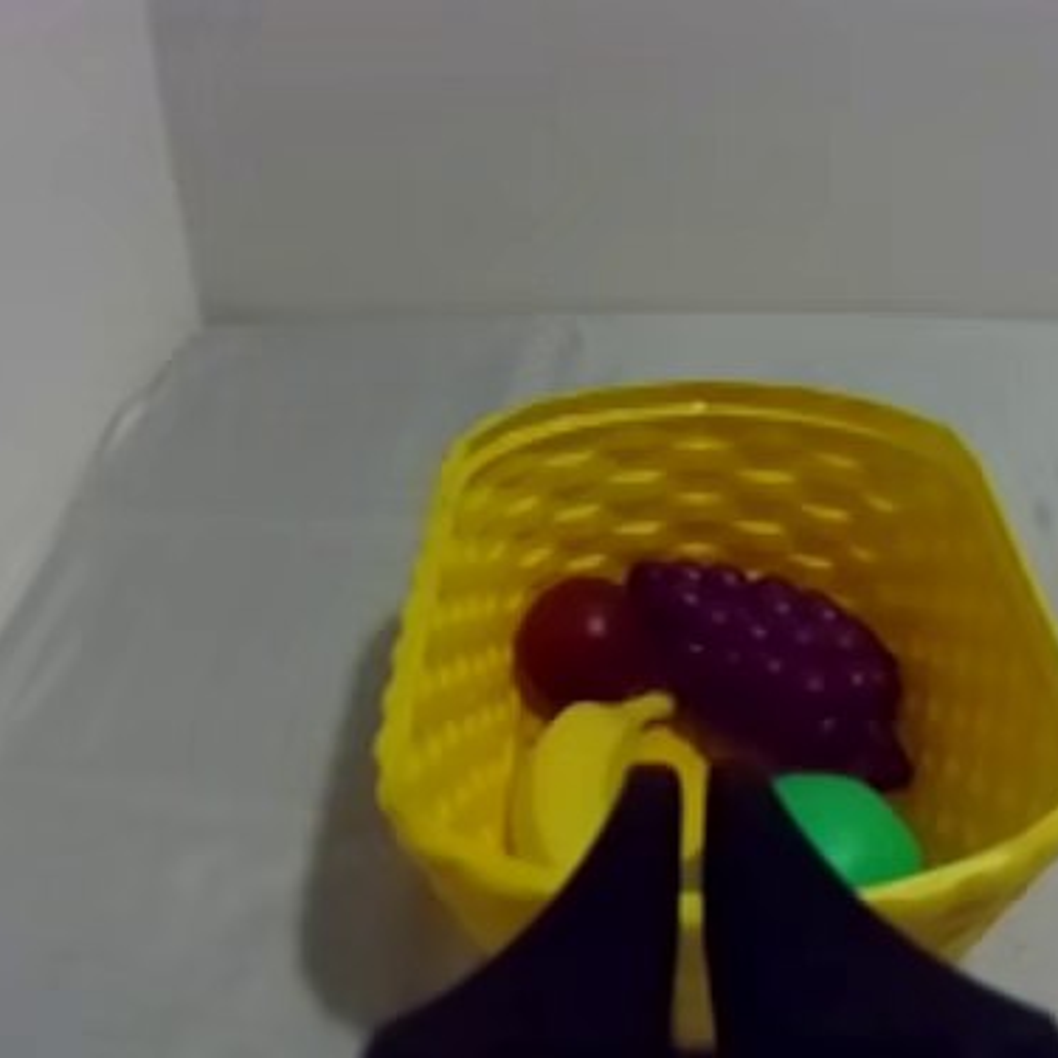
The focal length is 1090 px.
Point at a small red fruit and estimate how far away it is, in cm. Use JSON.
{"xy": [575, 634], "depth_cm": 39.2}
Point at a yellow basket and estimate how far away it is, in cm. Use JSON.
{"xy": [693, 417], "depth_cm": 40.5}
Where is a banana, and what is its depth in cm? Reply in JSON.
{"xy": [578, 766], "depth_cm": 35.3}
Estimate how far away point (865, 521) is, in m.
0.402
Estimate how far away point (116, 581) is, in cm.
49.4
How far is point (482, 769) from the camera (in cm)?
34.8
